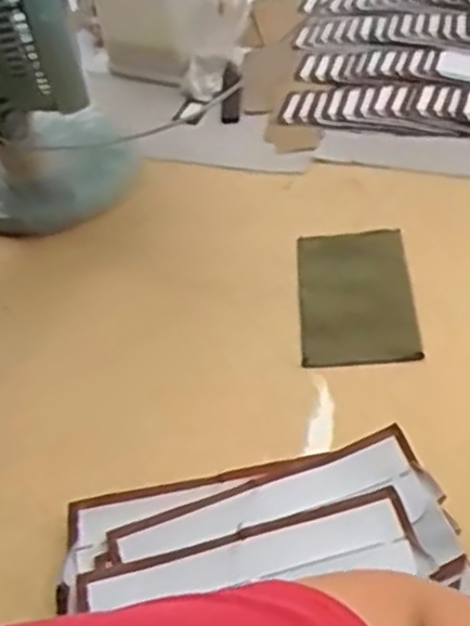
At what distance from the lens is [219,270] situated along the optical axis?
2.892 ft

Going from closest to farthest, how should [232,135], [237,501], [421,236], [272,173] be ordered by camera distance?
[237,501] → [421,236] → [272,173] → [232,135]

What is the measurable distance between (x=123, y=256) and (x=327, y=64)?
43.4cm

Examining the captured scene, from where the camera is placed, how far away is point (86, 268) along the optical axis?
0.915 metres

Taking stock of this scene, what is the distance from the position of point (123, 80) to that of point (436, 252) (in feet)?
2.013

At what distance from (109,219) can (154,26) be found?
42.4 cm

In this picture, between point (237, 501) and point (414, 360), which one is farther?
point (414, 360)

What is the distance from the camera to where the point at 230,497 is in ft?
1.963

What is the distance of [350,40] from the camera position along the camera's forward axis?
116.5 cm

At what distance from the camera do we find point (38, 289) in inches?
36.34

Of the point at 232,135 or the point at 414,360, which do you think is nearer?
the point at 414,360

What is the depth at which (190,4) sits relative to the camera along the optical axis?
1.174 meters

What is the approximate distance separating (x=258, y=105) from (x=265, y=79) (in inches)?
2.39

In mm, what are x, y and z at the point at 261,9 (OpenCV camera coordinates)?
(45, -487, 1292)

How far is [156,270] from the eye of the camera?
906 millimetres

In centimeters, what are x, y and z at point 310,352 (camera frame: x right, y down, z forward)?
(7.0, 3.6, 72.9)

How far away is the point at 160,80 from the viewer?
116.9 cm

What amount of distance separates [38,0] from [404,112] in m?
0.446

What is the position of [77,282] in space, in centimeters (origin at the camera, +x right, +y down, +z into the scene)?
(-17.6, -3.4, 92.2)

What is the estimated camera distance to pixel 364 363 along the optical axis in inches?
28.07

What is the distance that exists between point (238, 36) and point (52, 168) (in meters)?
0.483

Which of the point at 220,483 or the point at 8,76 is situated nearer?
the point at 220,483

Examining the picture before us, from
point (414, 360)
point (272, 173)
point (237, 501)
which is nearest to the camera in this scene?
point (237, 501)
